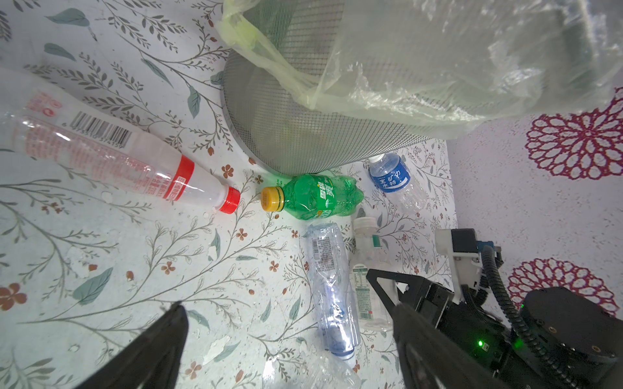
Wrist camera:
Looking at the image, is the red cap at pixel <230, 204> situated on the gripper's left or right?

Left.

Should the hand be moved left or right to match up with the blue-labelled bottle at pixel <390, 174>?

Right.

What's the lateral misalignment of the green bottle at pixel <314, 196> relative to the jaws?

2.4 cm right.

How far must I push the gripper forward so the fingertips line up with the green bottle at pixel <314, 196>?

About 19.2 cm.

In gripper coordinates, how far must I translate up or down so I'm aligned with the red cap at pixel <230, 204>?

3.8 cm down.

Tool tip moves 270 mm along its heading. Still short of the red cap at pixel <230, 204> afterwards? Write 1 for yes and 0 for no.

0

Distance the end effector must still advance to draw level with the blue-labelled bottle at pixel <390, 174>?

About 32.2 cm.

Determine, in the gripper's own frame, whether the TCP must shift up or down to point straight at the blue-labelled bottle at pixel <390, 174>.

Down.

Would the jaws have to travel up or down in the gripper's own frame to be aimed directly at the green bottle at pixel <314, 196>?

Down.

